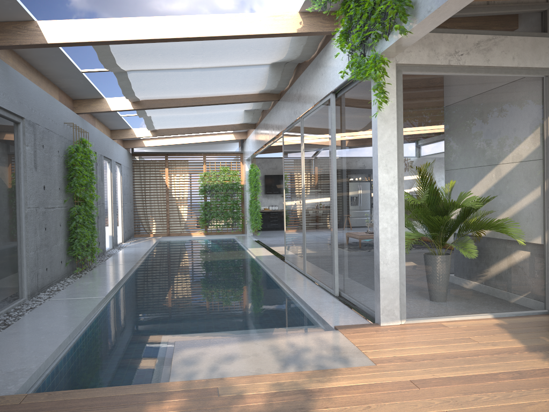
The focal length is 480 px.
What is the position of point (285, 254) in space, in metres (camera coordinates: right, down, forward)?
(0.23, 1.01, 9.94)

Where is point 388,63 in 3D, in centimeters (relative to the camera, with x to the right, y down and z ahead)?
(109, -137, 457)

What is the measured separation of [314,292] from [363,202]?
1798mm

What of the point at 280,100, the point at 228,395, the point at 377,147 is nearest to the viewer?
the point at 228,395

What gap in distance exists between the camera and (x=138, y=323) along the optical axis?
5436mm

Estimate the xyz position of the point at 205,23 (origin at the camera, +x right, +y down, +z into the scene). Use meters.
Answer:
(-0.84, -2.21, 5.77)

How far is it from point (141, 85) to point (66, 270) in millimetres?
3532

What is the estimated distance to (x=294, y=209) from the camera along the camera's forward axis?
894 cm

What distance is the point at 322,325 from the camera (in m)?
5.19

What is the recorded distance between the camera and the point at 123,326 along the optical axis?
5333 millimetres

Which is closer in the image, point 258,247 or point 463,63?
point 463,63

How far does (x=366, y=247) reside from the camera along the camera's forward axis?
17.9 feet

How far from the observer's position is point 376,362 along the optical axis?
376 cm

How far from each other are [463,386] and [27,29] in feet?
18.7

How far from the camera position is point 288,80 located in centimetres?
895

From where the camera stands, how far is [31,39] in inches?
214

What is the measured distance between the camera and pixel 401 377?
344 cm

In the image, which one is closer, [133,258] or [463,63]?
[463,63]

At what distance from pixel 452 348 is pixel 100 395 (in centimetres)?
283

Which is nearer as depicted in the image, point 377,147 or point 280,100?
point 377,147

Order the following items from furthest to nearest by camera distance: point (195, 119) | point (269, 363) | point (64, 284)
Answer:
point (195, 119), point (64, 284), point (269, 363)

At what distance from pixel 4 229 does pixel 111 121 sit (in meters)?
6.96

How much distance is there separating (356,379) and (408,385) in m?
0.36
